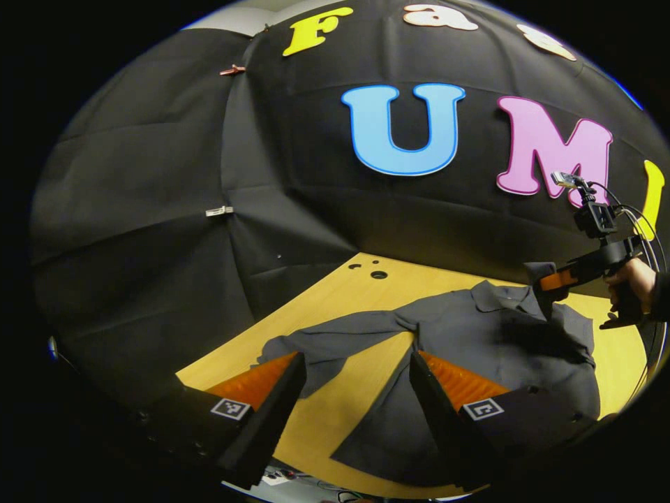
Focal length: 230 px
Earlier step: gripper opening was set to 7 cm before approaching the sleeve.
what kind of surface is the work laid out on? A light wood-look tabletop
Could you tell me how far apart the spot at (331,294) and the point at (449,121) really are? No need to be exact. 0.61 m.
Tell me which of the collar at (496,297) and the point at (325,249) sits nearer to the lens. The collar at (496,297).
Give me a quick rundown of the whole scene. A dark long-sleeved shirt is spread on a yellowish wood table, with a black-and-orange gripper in the foreground. A hand on the right holds another black-and-orange gripper near the shirt. Behind it all is a black fabric backdrop with large colored letters on it.
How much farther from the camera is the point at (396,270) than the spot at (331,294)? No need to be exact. 0.11 m.
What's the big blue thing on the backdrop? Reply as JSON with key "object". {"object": "letter U"}
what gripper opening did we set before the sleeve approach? 7 cm
